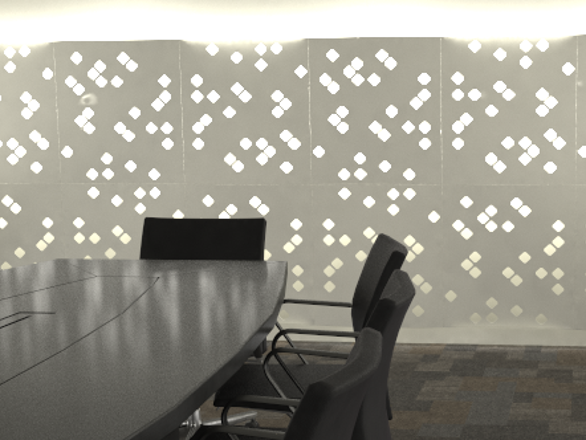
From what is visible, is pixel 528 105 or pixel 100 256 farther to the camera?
pixel 100 256

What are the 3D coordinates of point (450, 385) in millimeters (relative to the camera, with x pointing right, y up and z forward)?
(628, -662, 4661)

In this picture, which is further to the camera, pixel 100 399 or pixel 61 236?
pixel 61 236

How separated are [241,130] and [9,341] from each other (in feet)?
9.91

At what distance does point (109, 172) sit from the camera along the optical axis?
5760mm

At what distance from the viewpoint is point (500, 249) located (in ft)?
17.0

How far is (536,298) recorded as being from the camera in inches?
204

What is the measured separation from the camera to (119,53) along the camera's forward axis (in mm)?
5513

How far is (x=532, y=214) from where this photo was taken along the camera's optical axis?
5134 millimetres

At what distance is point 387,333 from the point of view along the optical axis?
2.34 m

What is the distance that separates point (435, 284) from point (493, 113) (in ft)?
2.69

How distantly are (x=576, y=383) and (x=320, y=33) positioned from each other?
1995 millimetres

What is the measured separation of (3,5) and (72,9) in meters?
0.34

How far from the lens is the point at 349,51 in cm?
526

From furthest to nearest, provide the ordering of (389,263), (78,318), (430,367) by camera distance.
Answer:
(430,367) > (389,263) > (78,318)

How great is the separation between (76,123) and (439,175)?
5.59ft

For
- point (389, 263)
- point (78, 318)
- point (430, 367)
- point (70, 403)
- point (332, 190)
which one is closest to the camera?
point (70, 403)

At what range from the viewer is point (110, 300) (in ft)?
9.75

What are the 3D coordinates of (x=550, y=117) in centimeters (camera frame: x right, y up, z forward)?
(113, 45, 508)

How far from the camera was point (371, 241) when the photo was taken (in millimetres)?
5342

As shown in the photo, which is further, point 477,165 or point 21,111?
point 21,111

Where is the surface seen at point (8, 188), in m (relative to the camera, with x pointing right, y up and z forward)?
(-1.31, 0.14, 5.71)

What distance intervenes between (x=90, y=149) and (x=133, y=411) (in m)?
3.84
